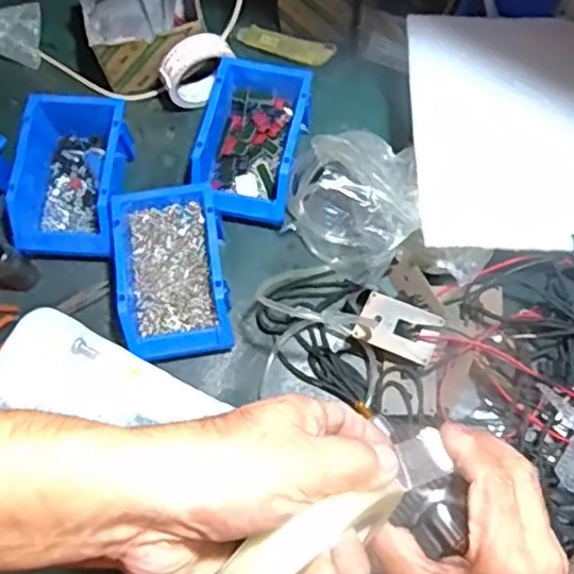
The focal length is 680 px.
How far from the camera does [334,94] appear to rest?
36.44 inches

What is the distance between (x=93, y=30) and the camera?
87.1 centimetres

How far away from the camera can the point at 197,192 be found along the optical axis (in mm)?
788

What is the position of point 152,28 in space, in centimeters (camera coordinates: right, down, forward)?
(-16.6, -32.4, 86.7)

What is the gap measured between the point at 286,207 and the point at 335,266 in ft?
0.294

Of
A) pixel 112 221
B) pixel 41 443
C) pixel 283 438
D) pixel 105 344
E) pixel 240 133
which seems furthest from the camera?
pixel 240 133

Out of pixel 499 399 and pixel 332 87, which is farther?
pixel 332 87

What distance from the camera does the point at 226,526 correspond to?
27.0 centimetres

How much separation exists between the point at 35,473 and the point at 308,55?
76.0 cm

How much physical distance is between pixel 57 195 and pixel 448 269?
19.21 inches

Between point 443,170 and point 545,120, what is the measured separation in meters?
0.142

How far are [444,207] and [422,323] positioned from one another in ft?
0.419

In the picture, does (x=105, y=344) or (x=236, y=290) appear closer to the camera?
(x=105, y=344)

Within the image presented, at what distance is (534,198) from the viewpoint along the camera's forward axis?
28.87 inches

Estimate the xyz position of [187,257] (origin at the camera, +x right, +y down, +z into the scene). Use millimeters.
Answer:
(-113, -34, 794)

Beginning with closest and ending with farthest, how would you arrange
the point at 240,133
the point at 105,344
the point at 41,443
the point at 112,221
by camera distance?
1. the point at 41,443
2. the point at 105,344
3. the point at 112,221
4. the point at 240,133

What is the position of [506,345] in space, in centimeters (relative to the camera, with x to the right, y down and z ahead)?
(24.9, 6.7, 75.4)

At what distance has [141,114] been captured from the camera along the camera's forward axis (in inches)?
35.68

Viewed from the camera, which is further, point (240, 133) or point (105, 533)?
point (240, 133)

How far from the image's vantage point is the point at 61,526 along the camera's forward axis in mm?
263

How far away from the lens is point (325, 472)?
290 mm

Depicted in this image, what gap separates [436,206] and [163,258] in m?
0.316

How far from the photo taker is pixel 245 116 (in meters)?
0.858
